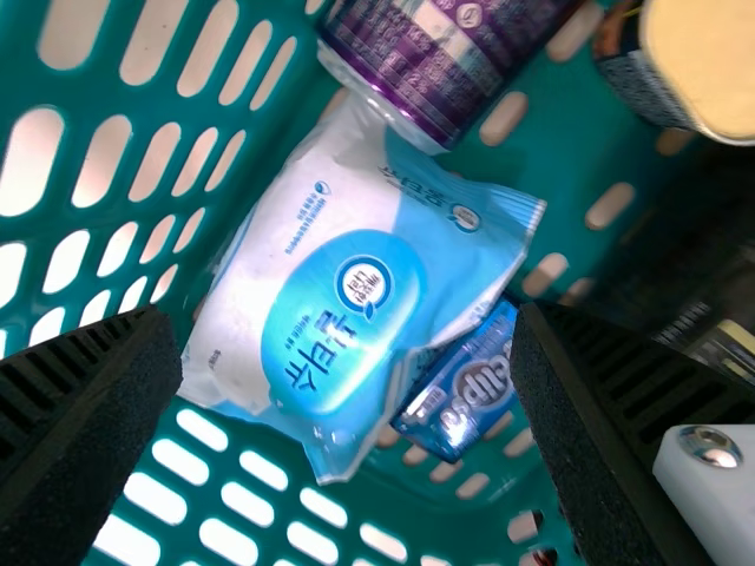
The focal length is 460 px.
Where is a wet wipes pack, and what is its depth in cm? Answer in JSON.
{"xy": [302, 248], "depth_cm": 15.7}
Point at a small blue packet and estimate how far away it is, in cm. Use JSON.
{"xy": [466, 396], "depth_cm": 19.4}
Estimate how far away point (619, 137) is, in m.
0.174
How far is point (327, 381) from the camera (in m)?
0.167
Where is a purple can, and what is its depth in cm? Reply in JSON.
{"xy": [444, 65], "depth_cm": 12.4}
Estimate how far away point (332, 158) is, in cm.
14.8
